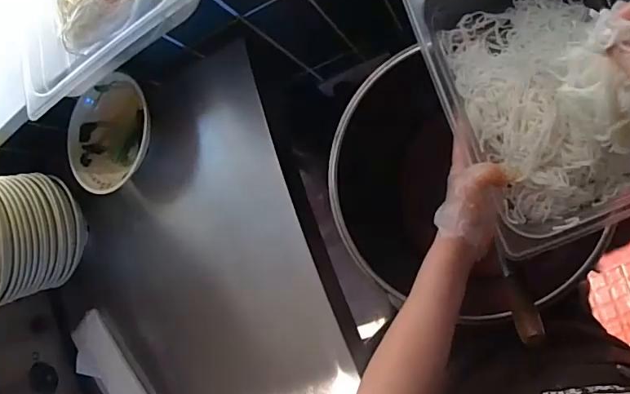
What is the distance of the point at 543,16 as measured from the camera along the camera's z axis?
516mm

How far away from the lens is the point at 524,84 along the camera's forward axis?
498 mm

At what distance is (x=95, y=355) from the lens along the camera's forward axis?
71.9 centimetres

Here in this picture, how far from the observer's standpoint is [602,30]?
13.15 inches

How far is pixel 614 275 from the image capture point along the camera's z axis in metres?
1.14

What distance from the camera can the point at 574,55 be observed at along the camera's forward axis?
1.277 feet

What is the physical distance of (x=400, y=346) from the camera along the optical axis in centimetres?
44.6

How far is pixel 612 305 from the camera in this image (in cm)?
114.4
